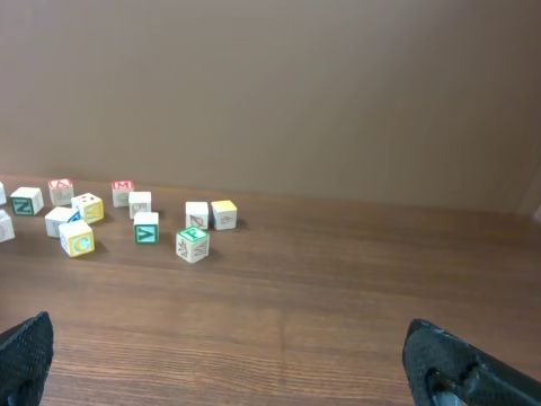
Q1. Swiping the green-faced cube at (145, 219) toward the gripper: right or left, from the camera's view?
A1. right

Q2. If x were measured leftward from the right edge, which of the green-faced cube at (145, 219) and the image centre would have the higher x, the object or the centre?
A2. the object

